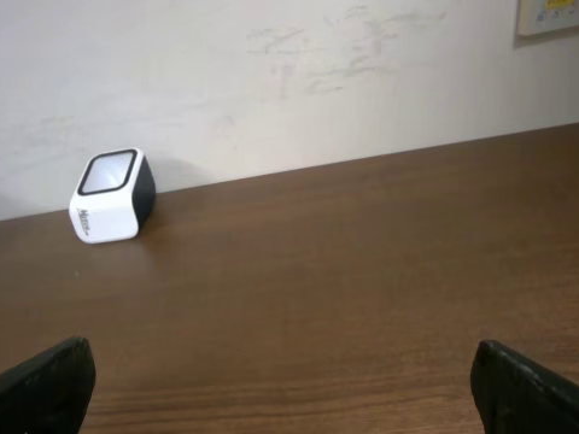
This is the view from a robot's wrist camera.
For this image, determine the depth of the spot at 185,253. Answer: ~46.5 centimeters.
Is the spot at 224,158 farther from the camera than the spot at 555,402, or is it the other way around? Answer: The spot at 224,158.
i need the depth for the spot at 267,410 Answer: ~27.0 centimeters.
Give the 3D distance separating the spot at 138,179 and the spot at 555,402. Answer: ~52.9 centimeters.
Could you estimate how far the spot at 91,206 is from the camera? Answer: ~49.8 centimeters.
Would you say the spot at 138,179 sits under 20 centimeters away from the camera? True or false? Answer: False.
